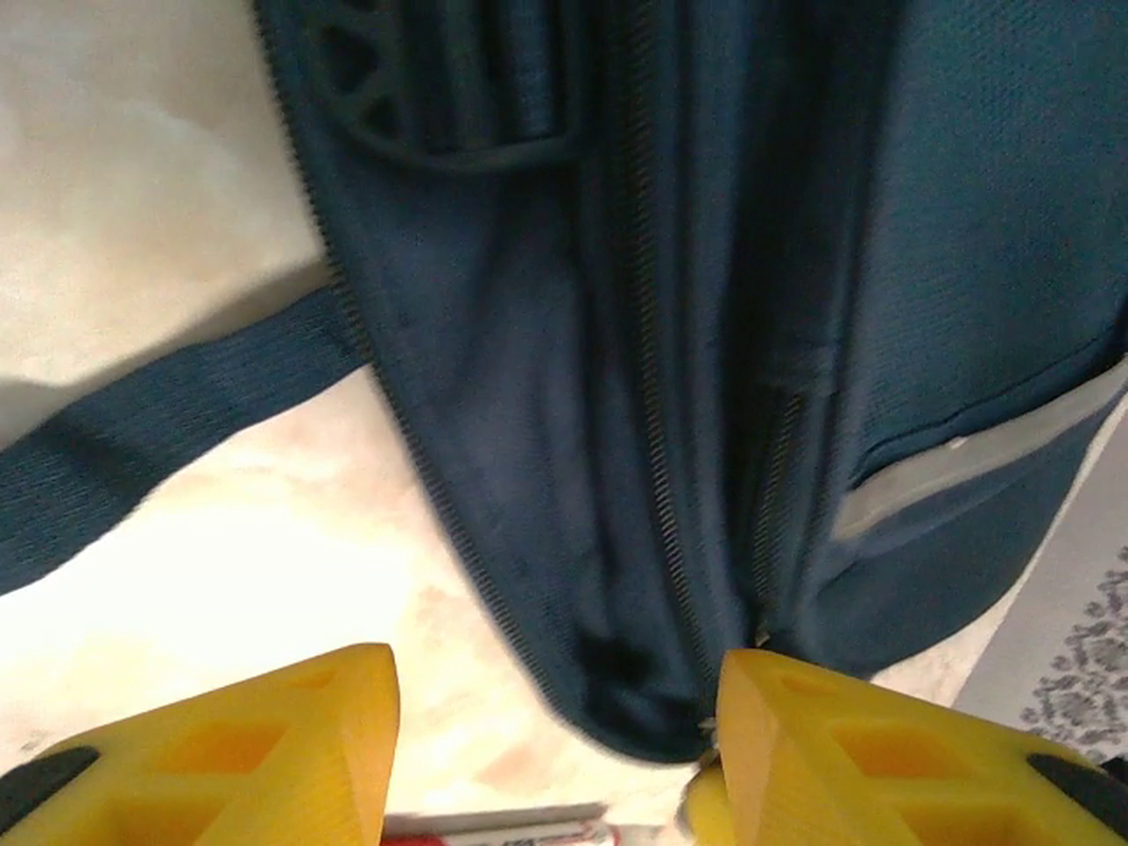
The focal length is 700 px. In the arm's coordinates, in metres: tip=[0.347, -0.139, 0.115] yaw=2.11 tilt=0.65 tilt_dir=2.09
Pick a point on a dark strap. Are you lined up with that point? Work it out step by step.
Dark strap: pixel (73, 476)
Where the gripper would land if lowered straight down: (301, 419)
Offset right in the picture ≈ -0.046 m
Offset up in the picture ≈ 0.002 m
Picture right, in the arm's axes = (cos(yaw), sin(yaw)) = (cos(2.11), sin(2.11)) = (-0.513, 0.858)
Picture up, in the arm's axes = (-sin(yaw), cos(yaw)) = (-0.858, -0.513)
Move = offset right × picture right + offset up × picture up = -0.046 × (-0.513, 0.858) + 0.002 × (-0.858, -0.513) = (0.022, -0.040) m
New position = tip + move = (0.347, -0.139) + (0.022, -0.040) = (0.369, -0.179) m
Distance to move = √(0.022² + (-0.040)²) = 0.046 m
Lined up (within 0.02 m)? 0.046 ≥ 0.02, so no
